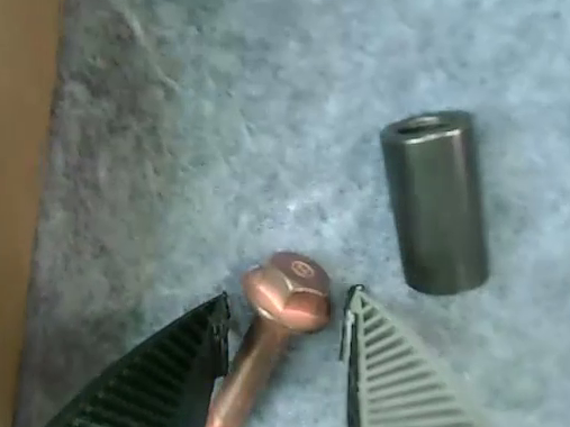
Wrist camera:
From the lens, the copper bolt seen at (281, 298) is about 10.8 cm away.
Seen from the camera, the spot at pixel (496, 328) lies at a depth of 12.7 cm.
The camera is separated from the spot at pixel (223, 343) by 11.9 cm.
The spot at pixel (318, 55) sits 10.5 cm from the camera.
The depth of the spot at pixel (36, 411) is 13.6 cm.
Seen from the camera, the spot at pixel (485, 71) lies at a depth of 10.6 cm.
